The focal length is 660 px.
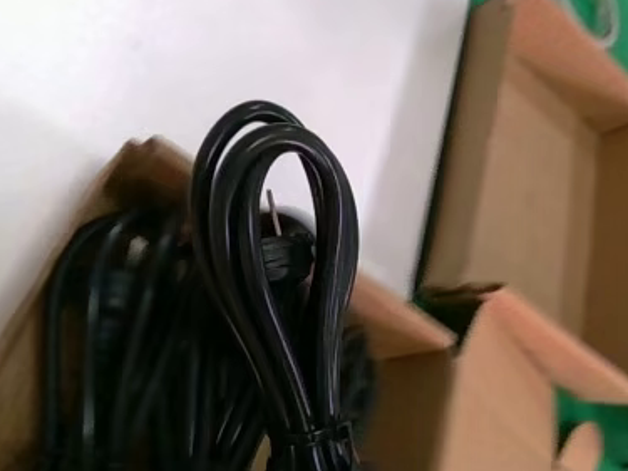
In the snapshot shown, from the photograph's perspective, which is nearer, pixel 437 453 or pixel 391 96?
pixel 437 453

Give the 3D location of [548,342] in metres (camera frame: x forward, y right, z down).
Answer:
(0.395, 0.139, 0.064)

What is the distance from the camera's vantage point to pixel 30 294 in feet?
0.84

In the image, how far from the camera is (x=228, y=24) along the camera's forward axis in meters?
0.35

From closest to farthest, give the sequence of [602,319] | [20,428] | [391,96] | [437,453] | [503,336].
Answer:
[20,428] → [437,453] → [503,336] → [391,96] → [602,319]

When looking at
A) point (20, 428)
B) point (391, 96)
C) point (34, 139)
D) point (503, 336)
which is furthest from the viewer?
point (391, 96)

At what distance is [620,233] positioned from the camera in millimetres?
521

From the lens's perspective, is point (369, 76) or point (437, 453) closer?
point (437, 453)

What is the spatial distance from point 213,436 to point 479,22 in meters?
0.36

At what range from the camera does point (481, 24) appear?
0.47m

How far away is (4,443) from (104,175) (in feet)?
0.35

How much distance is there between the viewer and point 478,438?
0.35 meters

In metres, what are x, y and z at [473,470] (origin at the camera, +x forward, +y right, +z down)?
(0.339, 0.081, 0.120)

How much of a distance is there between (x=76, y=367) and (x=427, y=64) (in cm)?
30.8

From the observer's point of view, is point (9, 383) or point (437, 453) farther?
point (437, 453)

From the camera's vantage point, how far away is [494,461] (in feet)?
1.19

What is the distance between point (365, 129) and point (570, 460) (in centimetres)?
26.4

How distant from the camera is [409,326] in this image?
321mm

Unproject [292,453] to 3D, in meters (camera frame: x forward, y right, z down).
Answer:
(0.143, -0.005, 0.048)

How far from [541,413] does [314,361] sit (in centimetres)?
32.0

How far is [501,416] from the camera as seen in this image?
0.37 m

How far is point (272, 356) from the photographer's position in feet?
0.47

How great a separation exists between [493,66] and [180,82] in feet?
0.72
